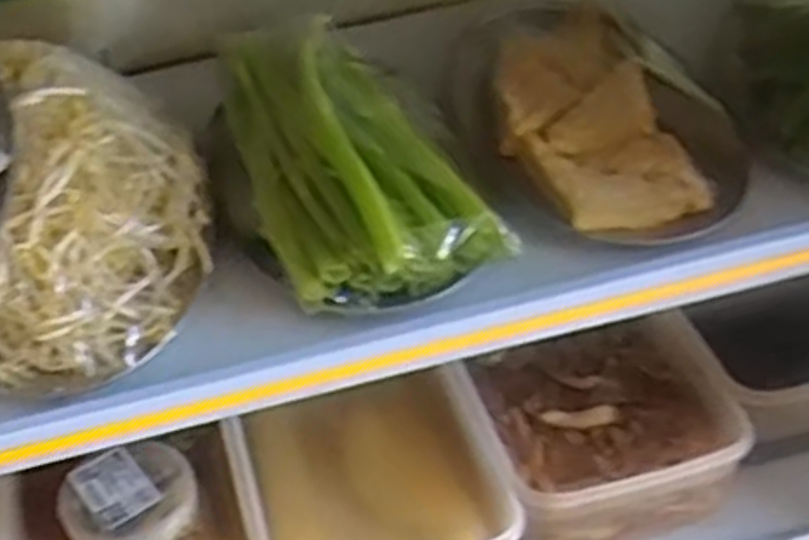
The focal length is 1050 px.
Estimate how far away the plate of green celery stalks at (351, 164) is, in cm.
61.9
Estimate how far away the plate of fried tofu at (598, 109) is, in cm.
65.3
